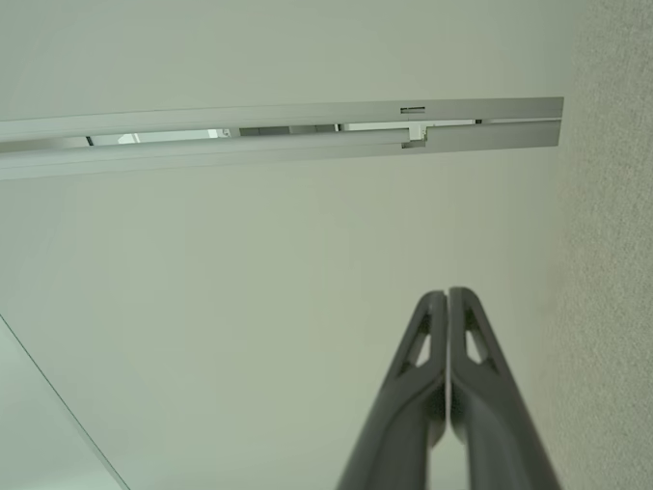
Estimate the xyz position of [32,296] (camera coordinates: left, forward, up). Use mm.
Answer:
(489, 914, -89)

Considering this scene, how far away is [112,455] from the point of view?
3.680 feet

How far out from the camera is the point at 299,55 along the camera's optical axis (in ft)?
2.196

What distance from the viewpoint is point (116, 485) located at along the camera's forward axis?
45.60 inches

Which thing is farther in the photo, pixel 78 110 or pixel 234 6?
pixel 78 110

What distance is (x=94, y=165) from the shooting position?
76.6 centimetres

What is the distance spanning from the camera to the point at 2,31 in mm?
711

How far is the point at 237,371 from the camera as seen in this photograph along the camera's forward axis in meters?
0.968

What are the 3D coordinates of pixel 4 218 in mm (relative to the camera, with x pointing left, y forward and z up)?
(487, 841, 39)

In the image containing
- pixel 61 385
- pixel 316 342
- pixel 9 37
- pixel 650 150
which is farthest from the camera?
pixel 61 385

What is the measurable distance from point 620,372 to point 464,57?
1.653ft

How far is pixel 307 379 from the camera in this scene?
970 millimetres

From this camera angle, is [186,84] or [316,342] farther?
[316,342]

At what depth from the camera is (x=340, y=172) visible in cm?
74.2

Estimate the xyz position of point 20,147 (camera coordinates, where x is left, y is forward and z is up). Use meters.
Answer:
(0.425, 0.773, 0.137)

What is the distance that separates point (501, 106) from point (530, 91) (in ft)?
0.152

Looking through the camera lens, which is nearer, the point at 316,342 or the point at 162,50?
the point at 162,50

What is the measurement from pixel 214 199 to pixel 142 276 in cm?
20.1

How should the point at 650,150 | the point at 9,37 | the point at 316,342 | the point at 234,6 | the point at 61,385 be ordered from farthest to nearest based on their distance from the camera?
the point at 61,385 > the point at 316,342 > the point at 9,37 > the point at 234,6 > the point at 650,150

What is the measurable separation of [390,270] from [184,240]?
33.4 cm

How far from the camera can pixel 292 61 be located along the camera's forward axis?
2.215 feet

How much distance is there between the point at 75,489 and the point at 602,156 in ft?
4.268

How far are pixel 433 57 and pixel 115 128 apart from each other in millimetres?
454
